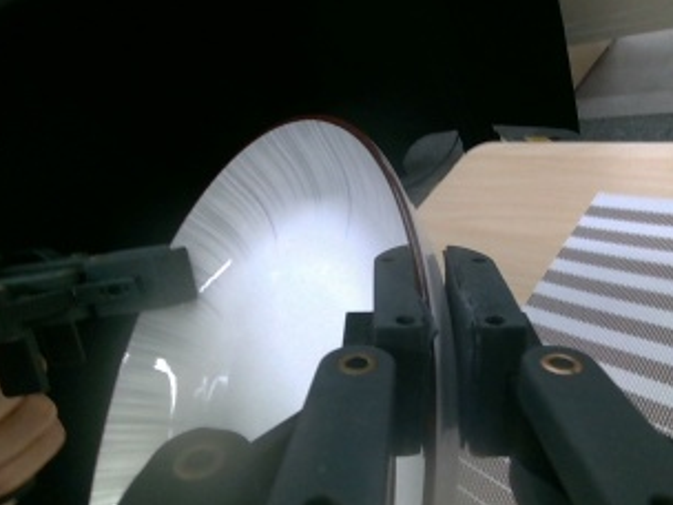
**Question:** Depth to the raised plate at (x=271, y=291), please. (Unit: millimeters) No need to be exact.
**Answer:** I'd estimate 192 mm.

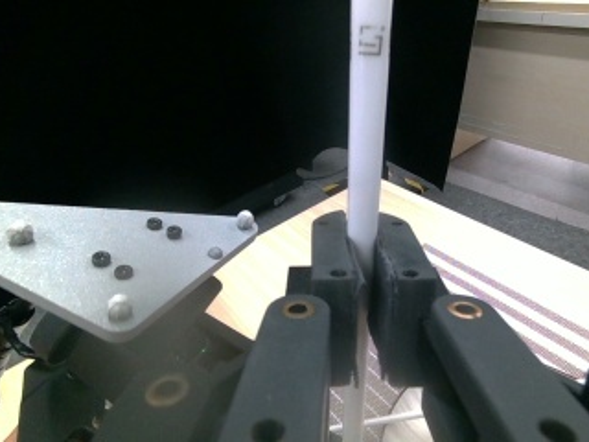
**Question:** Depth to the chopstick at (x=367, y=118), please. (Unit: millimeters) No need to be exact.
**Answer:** I'd estimate 83 mm.

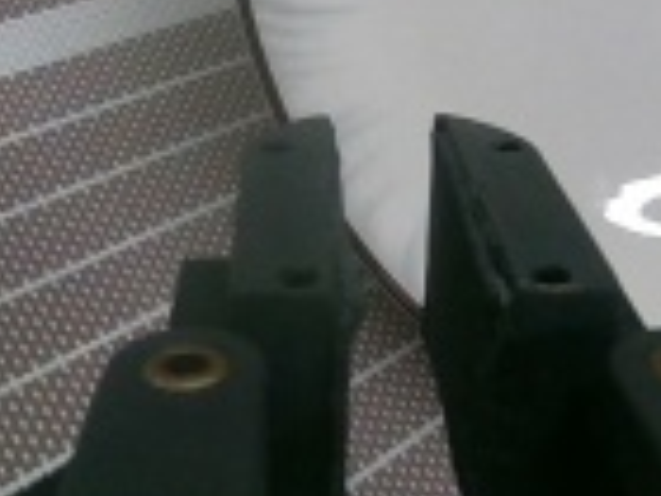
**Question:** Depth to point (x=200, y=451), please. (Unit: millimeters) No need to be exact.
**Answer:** I'd estimate 64 mm.

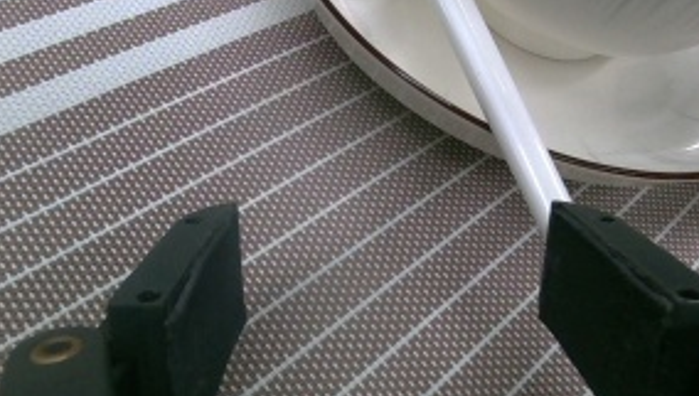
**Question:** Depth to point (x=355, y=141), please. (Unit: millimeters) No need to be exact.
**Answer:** I'd estimate 156 mm.

